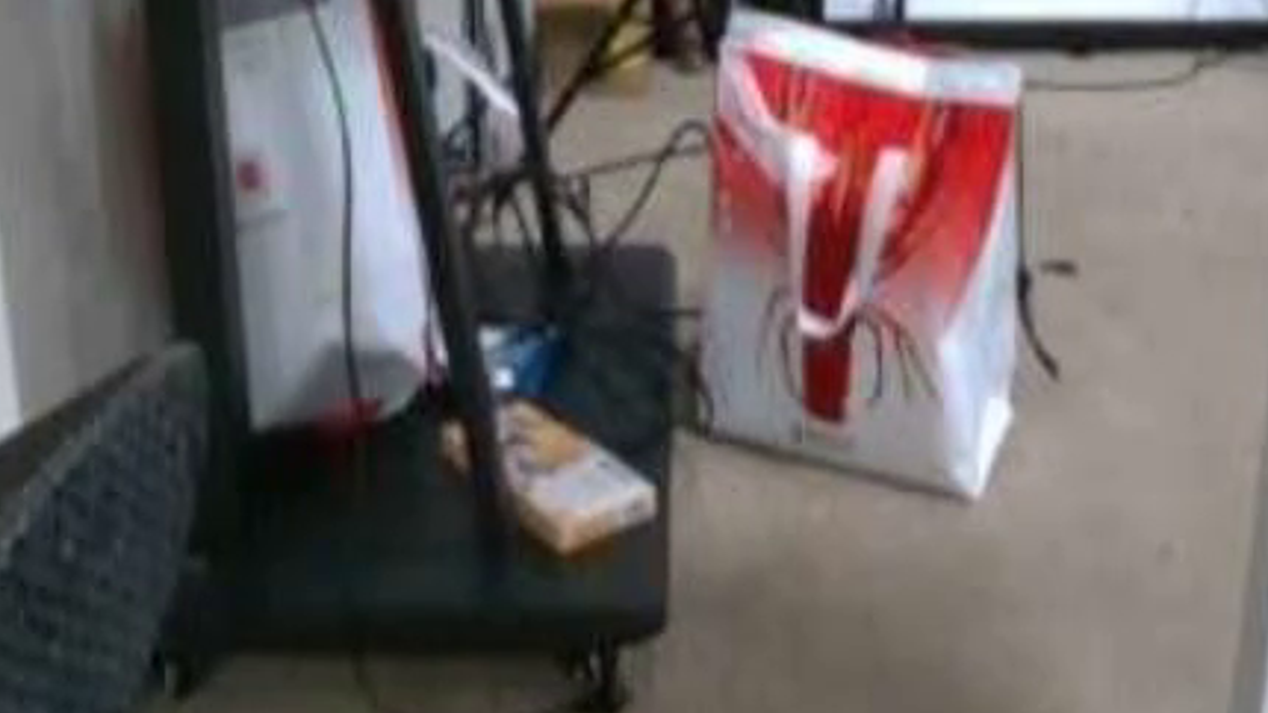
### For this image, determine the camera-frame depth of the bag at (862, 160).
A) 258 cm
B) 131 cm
B

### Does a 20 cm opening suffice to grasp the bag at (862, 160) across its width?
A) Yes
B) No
B

